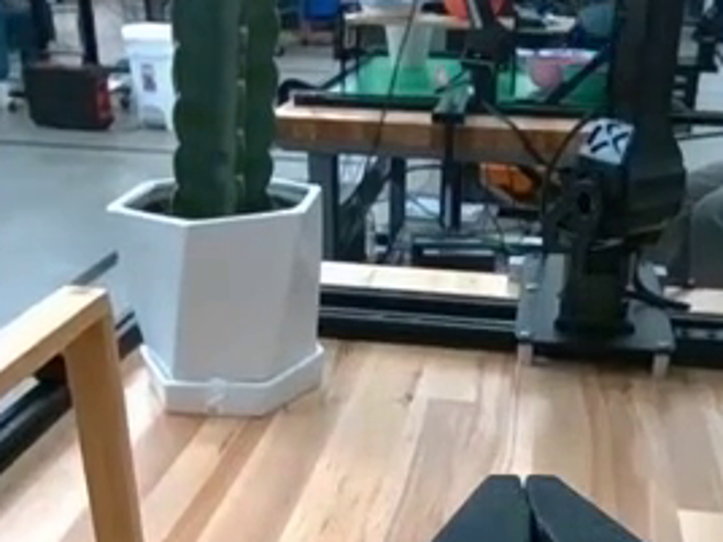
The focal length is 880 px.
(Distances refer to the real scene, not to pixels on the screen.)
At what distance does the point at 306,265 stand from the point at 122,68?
460.5 centimetres

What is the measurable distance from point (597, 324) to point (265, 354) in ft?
0.86

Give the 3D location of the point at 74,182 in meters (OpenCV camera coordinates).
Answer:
(-1.296, -0.392, 4.201)

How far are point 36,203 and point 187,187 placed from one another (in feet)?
11.55

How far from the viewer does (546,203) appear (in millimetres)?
745

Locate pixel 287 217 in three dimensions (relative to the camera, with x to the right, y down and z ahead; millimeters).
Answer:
(-45, -33, 569)

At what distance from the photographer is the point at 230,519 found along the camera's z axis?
49.8cm

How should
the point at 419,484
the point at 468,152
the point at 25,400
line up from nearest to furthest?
the point at 419,484, the point at 25,400, the point at 468,152

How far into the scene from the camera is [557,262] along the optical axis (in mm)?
788

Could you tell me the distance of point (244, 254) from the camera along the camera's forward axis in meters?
0.56

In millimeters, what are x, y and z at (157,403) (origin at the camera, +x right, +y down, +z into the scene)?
(-142, 94, 627)

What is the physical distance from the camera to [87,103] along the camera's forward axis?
4.78 m

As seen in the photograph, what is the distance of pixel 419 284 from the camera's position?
80.6 cm

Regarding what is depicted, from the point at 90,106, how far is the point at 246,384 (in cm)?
447.2

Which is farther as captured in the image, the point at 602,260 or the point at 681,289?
the point at 681,289

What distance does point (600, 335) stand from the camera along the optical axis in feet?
2.20

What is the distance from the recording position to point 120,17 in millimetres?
4932

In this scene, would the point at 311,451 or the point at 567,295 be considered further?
the point at 567,295

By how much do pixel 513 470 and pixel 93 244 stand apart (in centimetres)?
303.9

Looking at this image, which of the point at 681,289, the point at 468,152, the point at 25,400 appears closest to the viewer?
the point at 25,400

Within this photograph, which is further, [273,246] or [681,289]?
[681,289]

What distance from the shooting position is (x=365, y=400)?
62.9 centimetres

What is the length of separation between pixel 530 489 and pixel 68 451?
0.52 meters
